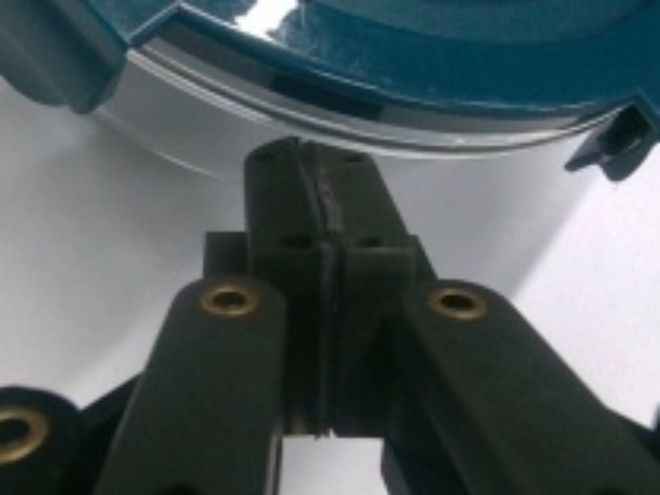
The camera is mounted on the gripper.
(1) Depth to pixel (233, 33), please. I need it in centimeters.
Solution: 7.4 centimetres
(2) What's the distance between pixel (118, 287) and pixel (347, 426), in centimeters?
Solution: 6.1 centimetres
(3) Of pixel (509, 414) and pixel (347, 426), is the latter farther from the camera?
Solution: yes
(4) What is the depth value of pixel (33, 404), in centimeters?
Solution: 6.2 centimetres
